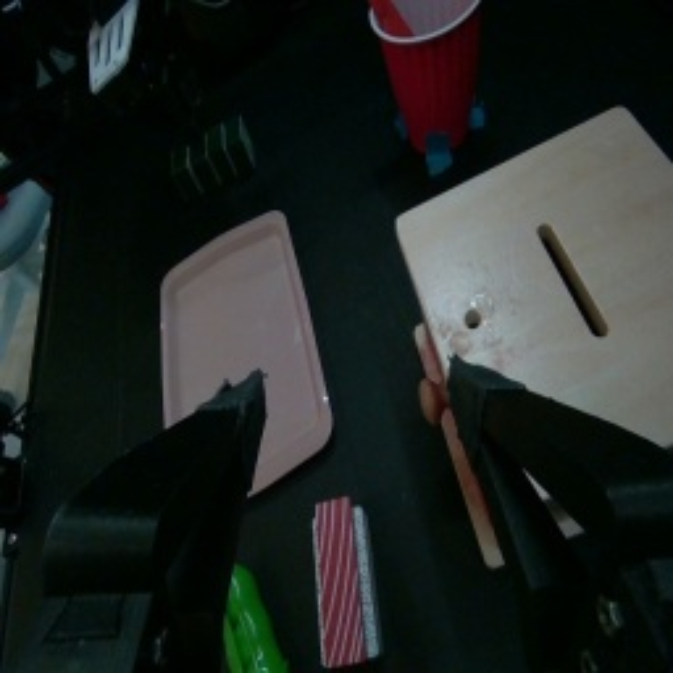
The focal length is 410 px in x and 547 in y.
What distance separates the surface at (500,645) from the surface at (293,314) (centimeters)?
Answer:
Around 26.8 cm, point to point.
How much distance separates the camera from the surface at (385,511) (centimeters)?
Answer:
I'd say 31.5 cm.
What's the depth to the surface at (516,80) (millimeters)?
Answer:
Approximately 445 mm.
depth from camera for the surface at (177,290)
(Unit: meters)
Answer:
It's roughly 0.469 m from the lens.
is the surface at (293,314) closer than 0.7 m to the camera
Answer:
yes
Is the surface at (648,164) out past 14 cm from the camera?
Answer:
yes
